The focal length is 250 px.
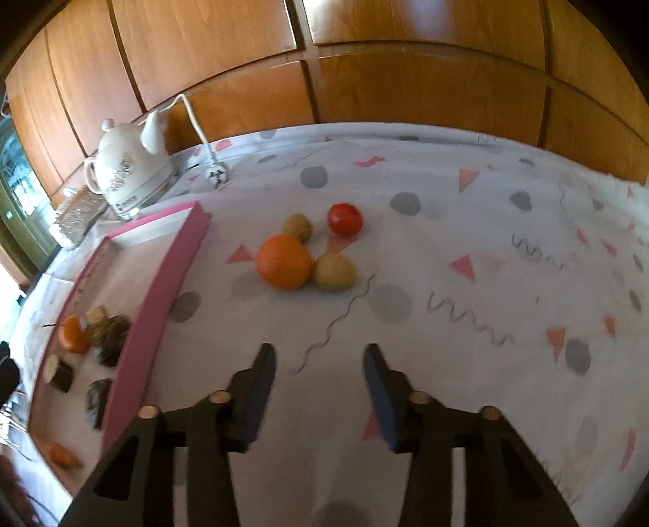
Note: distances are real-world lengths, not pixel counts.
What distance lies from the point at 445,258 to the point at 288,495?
18.8 cm

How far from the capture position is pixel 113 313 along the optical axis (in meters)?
0.189

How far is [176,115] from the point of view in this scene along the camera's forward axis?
0.355 m

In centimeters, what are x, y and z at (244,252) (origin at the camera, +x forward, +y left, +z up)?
(20.7, 6.4, 2.6)

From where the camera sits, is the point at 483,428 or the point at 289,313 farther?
the point at 289,313

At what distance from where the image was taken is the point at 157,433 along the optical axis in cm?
5.4

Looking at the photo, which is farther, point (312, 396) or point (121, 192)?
point (121, 192)

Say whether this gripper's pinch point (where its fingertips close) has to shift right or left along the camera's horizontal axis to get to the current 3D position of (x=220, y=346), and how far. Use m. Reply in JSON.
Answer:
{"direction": "left", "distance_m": 0.066}

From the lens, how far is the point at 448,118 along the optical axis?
0.914 feet

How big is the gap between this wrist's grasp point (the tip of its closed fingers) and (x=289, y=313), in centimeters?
4.3

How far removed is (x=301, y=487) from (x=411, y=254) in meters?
0.171

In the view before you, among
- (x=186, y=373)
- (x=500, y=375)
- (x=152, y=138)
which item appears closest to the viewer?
(x=500, y=375)

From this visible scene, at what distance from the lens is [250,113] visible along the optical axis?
1.142ft

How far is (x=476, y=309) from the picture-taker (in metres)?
0.141

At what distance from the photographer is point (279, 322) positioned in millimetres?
159

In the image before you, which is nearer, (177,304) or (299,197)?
(177,304)

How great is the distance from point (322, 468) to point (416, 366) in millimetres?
76

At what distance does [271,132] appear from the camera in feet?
1.110

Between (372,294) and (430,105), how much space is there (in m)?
0.320

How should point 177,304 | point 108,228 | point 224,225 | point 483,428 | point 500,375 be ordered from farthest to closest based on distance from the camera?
point 108,228 → point 224,225 → point 177,304 → point 500,375 → point 483,428

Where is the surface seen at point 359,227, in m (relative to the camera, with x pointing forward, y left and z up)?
(0.194, -0.033, 0.045)

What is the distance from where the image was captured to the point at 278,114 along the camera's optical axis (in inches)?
13.53

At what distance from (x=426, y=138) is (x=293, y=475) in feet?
1.340

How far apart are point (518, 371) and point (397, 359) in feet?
0.266

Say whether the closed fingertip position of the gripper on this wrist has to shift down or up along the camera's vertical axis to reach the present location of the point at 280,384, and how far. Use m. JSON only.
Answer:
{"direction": "down", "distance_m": 0.021}

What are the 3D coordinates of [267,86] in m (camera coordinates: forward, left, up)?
(0.304, 0.082, 0.318)

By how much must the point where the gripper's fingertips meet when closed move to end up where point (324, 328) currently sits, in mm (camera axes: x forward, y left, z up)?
(24, -2, 9)
